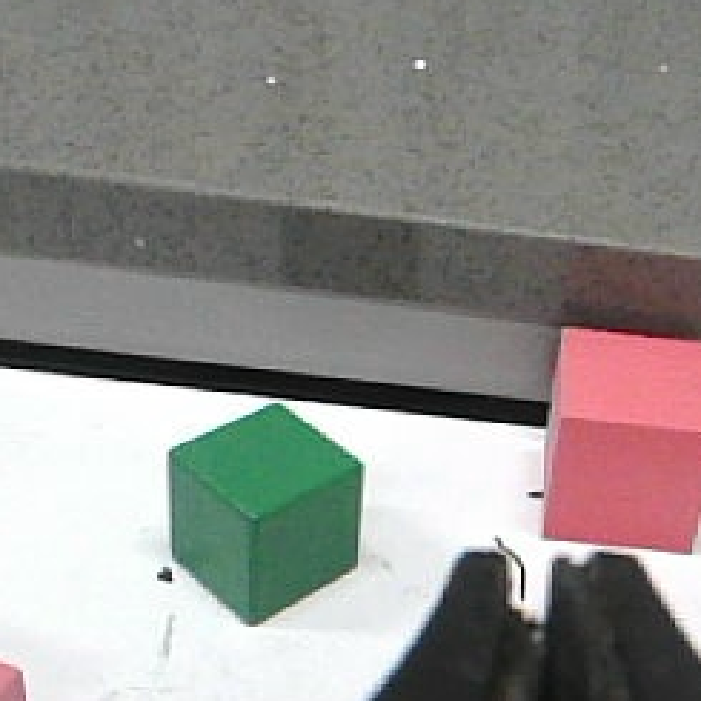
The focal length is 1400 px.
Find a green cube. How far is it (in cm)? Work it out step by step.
Pixel: (264, 499)
Edge pixels: (176, 554), (358, 463)
Size in the image = sqrt((358 - 176)^2 + (554 - 463)^2) = 203 px
Actual size: about 7.4 cm
Distance from the camera = focal length * actual size / size in the image = 1400 * 7.4 / 203 = 51.0 cm
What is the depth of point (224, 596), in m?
0.486
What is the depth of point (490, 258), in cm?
55.3
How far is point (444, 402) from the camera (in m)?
0.601
